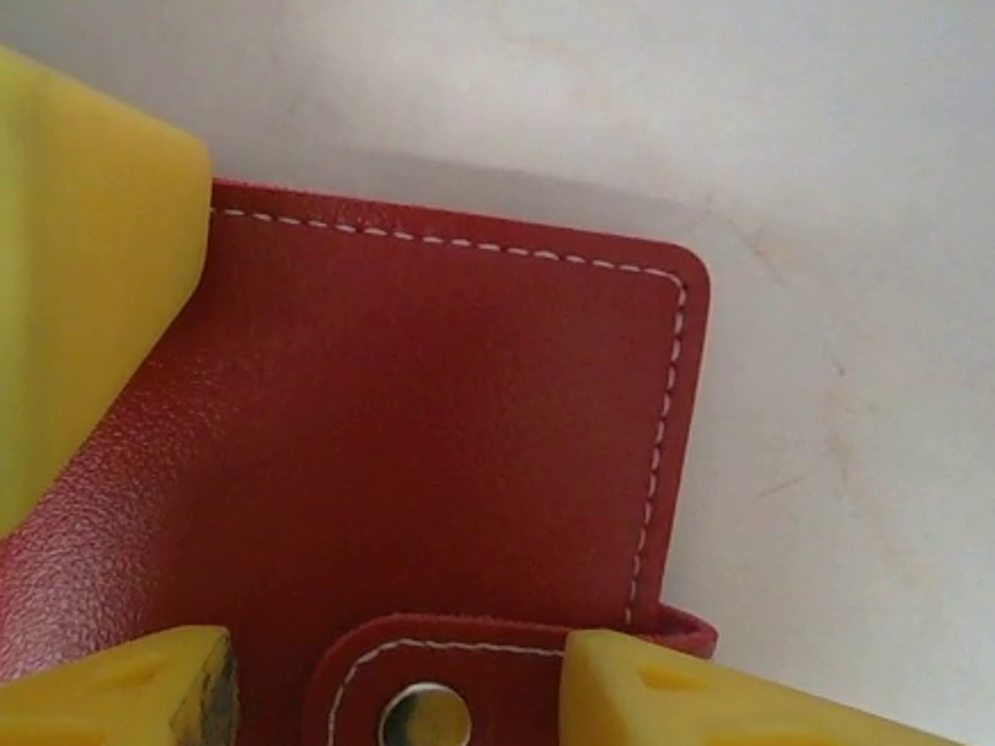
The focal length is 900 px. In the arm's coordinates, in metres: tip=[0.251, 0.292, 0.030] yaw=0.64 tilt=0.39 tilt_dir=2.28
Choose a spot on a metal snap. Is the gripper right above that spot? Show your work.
Metal snap: at (425, 728)
Spot straight below the gripper: (398, 671)
Gap right in the picture ≈ 0.003 m
Gap up in the picture ≈ -0.005 m
Picture right, in the arm's axes = (cos(yaw), sin(yaw)) = (cos(0.64), sin(0.64)) = (0.802, 0.597)
Picture up, in the arm's axes = (-sin(yaw), cos(yaw)) = (-0.597, 0.802)
Move = gap right × picture right + gap up × picture up = 0.003 × (0.802, 0.597) + (-0.005) × (-0.597, 0.802) = (0.005, -0.002) m
Target = tip + move = (0.251, 0.292) + (0.005, -0.002) = (0.256, 0.290) m
Distance to move = √(0.005² + (-0.002)²) = 0.005 m
Lined up (within 0.02 m)? 0.005 < 0.02, so yes
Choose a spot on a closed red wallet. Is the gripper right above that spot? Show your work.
Closed red wallet: at (437, 420)
Spot straight below the gripper: (398, 671)
Gap right in the picture ≈ 0.003 m
Gap up in the picture ≈ 0.026 m
Picture right, in the arm's axes = (cos(yaw), sin(yaw)) = (cos(0.64), sin(0.64)) = (0.802, 0.597)
Picture up, in the arm's axes = (-sin(yaw), cos(yaw)) = (-0.597, 0.802)
Move = gap right × picture right + gap up × picture up = 0.003 × (0.802, 0.597) + 0.026 × (-0.597, 0.802) = (-0.013, 0.023) m
Target = tip + move = (0.251, 0.292) + (-0.013, 0.023) = (0.238, 0.315) m
Distance to move = √((-0.013)² + 0.023²) = 0.026 m
Lined up (within 0.02 m)? 0.026 ≥ 0.02, so no
